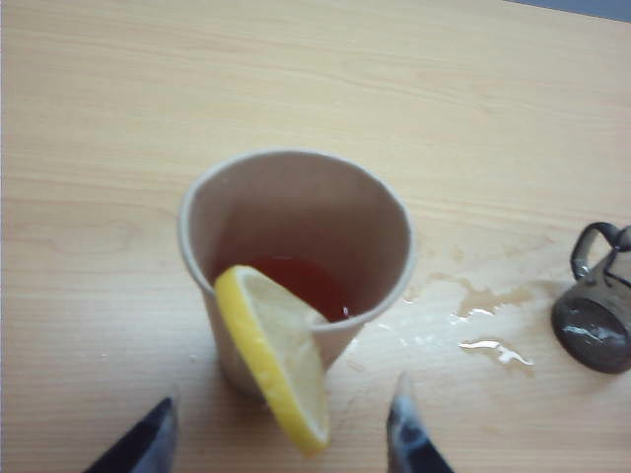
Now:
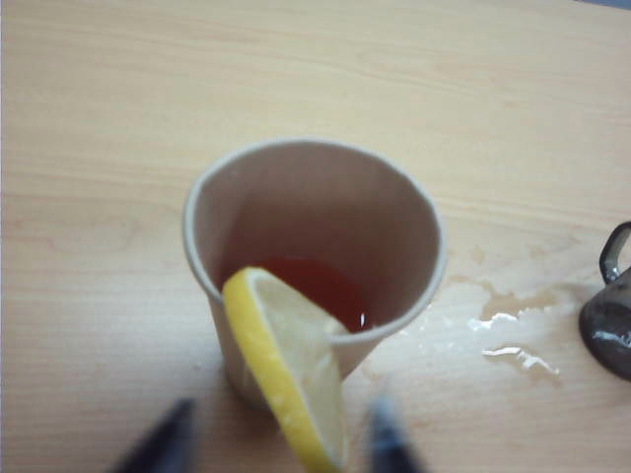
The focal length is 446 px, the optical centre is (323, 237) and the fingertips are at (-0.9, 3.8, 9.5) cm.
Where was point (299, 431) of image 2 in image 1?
[282, 403]
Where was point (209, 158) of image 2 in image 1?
[201, 164]
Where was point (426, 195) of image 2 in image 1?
[400, 200]
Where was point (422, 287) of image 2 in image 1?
[396, 282]
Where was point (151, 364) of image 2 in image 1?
[149, 356]
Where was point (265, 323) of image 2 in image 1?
[252, 312]
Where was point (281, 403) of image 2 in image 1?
[266, 379]
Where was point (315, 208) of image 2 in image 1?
[299, 212]
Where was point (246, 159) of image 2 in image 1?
[236, 168]
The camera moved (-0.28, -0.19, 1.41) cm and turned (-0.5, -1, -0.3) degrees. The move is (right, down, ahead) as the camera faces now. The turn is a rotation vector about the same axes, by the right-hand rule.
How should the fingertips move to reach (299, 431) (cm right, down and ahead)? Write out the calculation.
Match in image 1: (282, 403)
Lens distortion: small
With the camera's turn undone = (282, 403) rotated by (0.5, 1, 0.3) degrees = (289, 398)
Shift in y = 398 - 431 = -33 px
Pixels from centre = 398 - 237 = 161 px
Depth = (focal length * move down - pixels from centre * move ahead) / shift = (446 * (-0.19) - 161 * 1.41) / (-33) = (-84.74 - 227.01) / (-33) = -311.75 / (-33) = 9.4 cm
Right of the camera = (x - centre x) * depth / focal length = (299 - 323) * 9.4 / 446 = -0.5 cm
Down from the camera = (y - centre y) * depth / focal length = (431 - 237) * 9.4 / 446 = 4.1 cm
Offset = (right, down, depth) - fingertips = (-0.5, 4.1, 9.4) - (-0.9, 3.8, 9.5) = (0.4, 0.3, -0.1) cm
If I closed now, would that point be between the fingertips? yes
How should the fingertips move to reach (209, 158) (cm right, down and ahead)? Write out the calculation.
Match in image 1: (201, 164)
Lens distortion: small
With the camera's turn undone = (201, 164) rotated by (0.5, 1, 0.3) degrees = (210, 160)
Shift in y = 160 - 158 = 2 px, too small to triangulate
Depth: about 26.8 cm
Right of the camera = (x - centre x) * depth / focal length = (209 - 323) * 26.8 / 446 = -6.9 cm
Down from the camera = (y - centre y) * depth / focal length = (158 - 237) * 26.8 / 446 = -4.7 cm
Offset = (right, down, depth) - fingertips = (-6.9, -4.7, 26.8) - (-0.9, 3.8, 9.5) = (-6.0, -8.5, 17.3) cm
If I closed now, would that point be between the fingertips? no
